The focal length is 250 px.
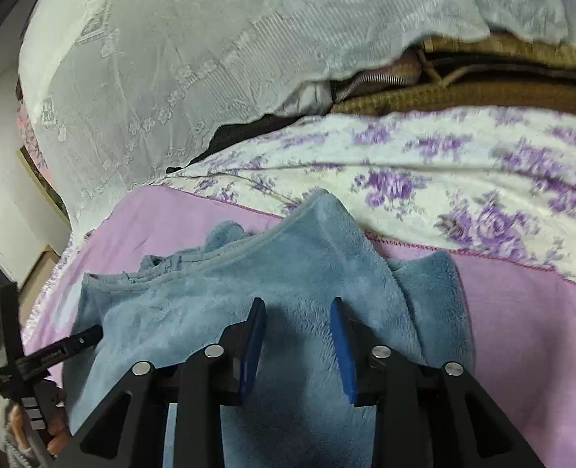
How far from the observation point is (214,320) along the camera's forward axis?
0.474 ft

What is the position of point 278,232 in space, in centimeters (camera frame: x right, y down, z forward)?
(-0.6, -0.1, 16.3)

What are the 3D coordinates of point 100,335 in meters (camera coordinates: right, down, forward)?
(-0.199, 0.103, 0.188)

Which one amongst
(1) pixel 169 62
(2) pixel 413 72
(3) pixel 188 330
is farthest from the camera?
(1) pixel 169 62

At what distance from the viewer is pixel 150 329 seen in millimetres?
157

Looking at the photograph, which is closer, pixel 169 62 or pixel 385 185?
pixel 385 185

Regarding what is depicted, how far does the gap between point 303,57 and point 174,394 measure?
1.508 feet

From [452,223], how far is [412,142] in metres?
0.093

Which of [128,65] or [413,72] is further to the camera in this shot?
[128,65]

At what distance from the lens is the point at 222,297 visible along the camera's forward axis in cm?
15.9

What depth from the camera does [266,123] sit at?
0.478m

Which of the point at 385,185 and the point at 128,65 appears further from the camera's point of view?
the point at 128,65

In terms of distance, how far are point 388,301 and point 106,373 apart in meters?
0.234

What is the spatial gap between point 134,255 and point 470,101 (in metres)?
0.597

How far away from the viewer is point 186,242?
29.9cm

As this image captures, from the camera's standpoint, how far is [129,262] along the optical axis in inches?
13.45

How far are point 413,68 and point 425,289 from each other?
39.6 centimetres

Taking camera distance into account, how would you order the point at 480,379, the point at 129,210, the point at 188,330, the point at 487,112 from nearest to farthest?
the point at 480,379 → the point at 188,330 → the point at 487,112 → the point at 129,210

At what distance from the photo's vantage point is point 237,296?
15.6 centimetres

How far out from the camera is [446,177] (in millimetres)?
164

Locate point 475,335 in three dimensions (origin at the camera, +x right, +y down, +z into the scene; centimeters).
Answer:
(9.9, 5.3, 9.5)

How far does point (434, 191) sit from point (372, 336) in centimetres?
13.6

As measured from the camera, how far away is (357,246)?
0.137 metres
